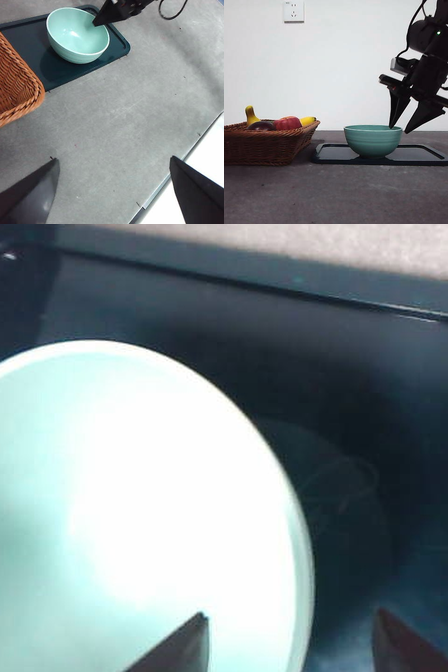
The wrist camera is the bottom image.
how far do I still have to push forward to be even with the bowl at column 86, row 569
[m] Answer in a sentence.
Moving straight along its axis, the tool tip reaches the level of the bowl at column 86, row 569 after 0.069 m.

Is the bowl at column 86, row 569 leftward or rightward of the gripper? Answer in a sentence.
Horizontally, the bowl at column 86, row 569 is offset from the gripper to the left.

